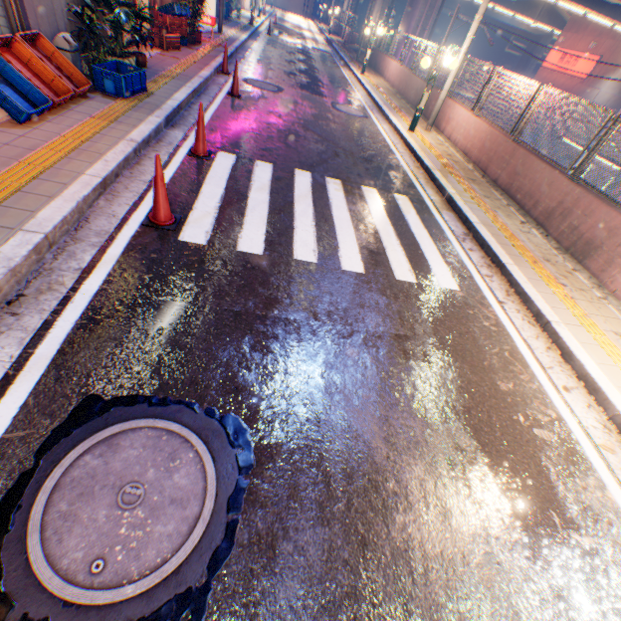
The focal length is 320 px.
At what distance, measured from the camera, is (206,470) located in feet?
7.45

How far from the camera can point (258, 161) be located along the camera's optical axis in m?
6.42

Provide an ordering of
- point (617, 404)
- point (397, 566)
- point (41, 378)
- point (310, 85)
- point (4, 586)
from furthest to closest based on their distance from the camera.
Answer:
point (310, 85), point (617, 404), point (41, 378), point (397, 566), point (4, 586)

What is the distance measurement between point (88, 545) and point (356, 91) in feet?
60.9

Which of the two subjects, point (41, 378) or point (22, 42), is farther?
point (22, 42)

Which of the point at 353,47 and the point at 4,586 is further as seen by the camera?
the point at 353,47

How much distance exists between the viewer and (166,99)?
7064mm

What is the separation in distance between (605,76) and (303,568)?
38.8 m

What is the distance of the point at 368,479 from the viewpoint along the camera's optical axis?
2507 millimetres

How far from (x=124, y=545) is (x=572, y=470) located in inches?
150

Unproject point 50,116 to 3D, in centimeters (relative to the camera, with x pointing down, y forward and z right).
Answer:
(-306, 507, -411)

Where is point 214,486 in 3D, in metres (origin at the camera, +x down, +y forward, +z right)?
(1.22, 2.21, -0.67)

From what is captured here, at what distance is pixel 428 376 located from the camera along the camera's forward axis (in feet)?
11.3

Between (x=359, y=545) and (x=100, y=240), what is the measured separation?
12.9 feet

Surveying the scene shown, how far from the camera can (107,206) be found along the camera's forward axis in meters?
4.13

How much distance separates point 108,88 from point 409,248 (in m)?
6.60

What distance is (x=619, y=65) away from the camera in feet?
79.9

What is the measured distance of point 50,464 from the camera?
2.07 m

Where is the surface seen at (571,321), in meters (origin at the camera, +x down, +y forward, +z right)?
(0.17, 4.60, 3.79)

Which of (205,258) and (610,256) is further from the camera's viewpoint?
(610,256)

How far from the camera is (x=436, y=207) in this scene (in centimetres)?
707

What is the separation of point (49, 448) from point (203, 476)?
40.5 inches

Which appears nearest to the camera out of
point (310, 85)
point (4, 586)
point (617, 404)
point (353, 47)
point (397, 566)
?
point (4, 586)
